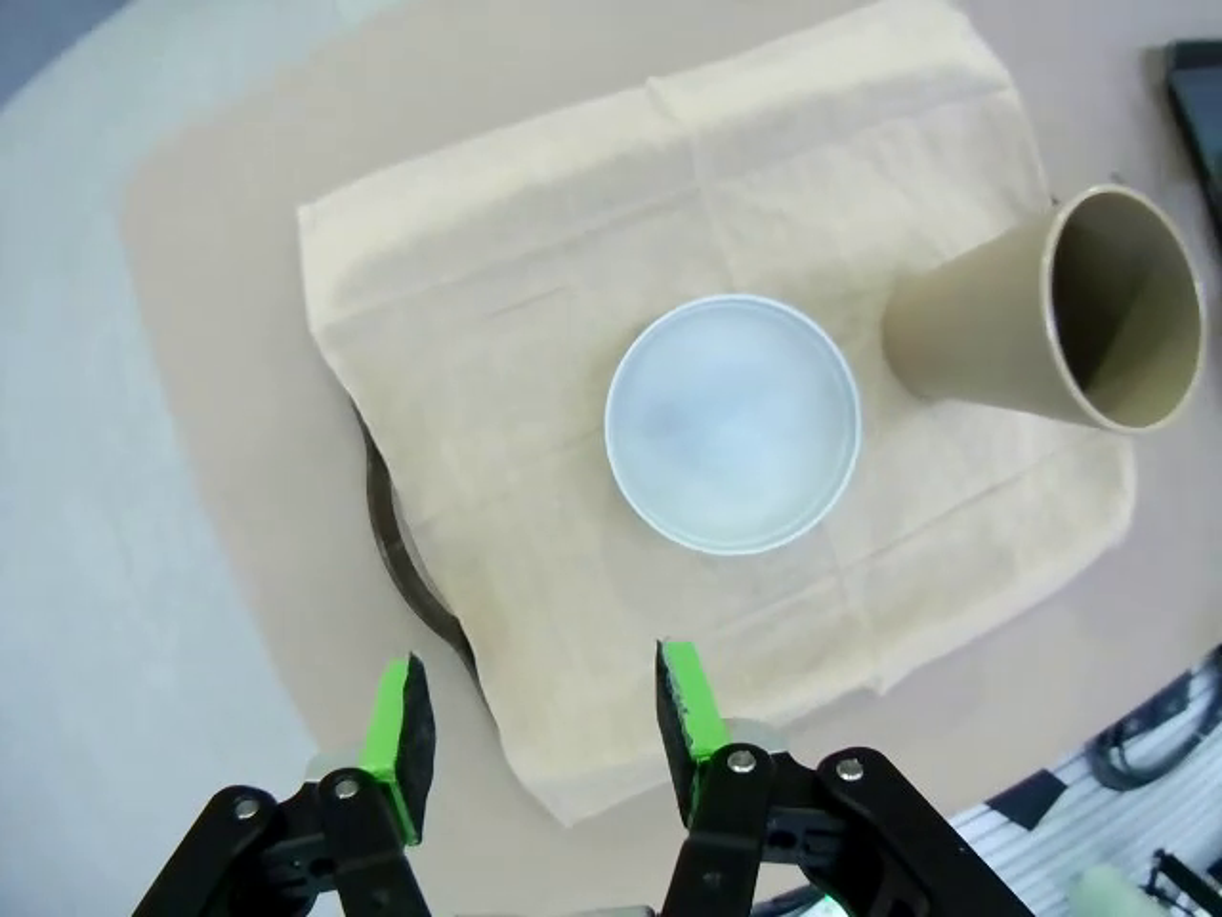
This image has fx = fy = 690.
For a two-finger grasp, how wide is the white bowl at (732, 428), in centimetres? 12.1 centimetres
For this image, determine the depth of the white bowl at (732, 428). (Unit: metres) 0.331 metres
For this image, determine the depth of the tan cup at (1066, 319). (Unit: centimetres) 26.3 centimetres
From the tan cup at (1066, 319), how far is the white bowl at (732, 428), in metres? 0.173 metres
